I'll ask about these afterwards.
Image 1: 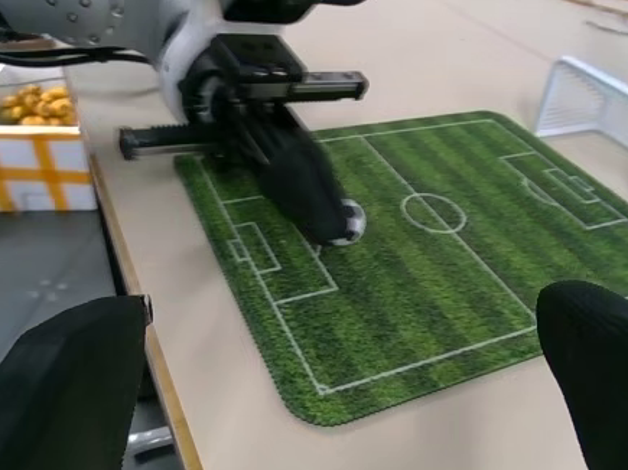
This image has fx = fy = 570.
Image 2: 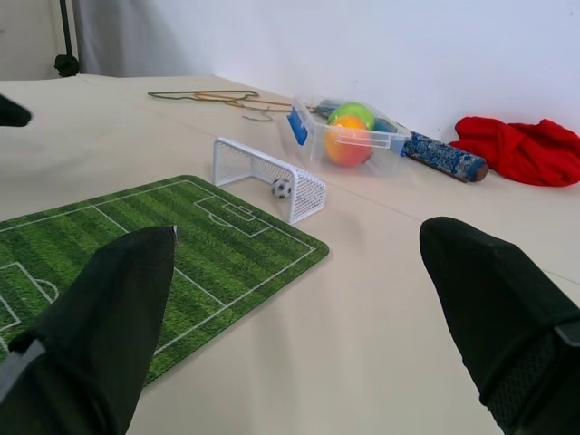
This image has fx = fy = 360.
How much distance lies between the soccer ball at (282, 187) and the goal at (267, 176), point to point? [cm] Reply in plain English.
The distance is about 4.2 cm.

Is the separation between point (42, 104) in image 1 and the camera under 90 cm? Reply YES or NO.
NO

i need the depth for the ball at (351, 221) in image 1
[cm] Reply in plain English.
The depth is 24.4 cm.

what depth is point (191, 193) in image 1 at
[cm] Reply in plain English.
I'd estimate 29.6 cm.

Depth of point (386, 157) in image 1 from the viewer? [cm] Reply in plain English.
Its depth is about 34.5 cm.

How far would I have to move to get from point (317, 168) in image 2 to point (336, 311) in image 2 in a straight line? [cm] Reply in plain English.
About 28.2 cm apart.

